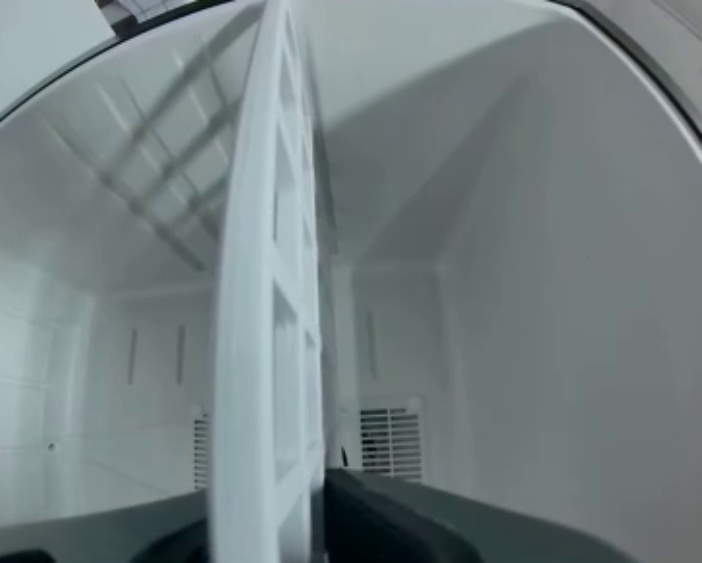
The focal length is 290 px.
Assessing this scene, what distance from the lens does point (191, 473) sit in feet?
0.639

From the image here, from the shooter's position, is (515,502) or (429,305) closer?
(515,502)

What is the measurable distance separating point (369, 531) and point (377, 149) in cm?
15.7

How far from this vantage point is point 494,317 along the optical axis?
6.40 inches

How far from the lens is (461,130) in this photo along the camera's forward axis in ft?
0.452

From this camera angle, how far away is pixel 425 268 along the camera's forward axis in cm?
24.8

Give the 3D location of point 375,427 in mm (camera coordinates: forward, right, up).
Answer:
(212, 22, -115)

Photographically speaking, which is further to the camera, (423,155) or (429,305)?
(429,305)

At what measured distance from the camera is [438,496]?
0.204 ft

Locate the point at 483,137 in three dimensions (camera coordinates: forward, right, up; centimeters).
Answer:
(13.9, 6.6, 7.3)

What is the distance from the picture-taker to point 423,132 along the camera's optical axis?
139 mm

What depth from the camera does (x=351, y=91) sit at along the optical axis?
0.117 m

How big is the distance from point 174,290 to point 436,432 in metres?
0.265

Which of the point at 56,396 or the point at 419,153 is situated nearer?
the point at 419,153

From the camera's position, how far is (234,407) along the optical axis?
0.043 meters

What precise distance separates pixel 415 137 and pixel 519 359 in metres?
0.122

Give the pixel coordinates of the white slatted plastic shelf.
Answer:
[269,309]

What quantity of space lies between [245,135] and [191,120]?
0.303ft
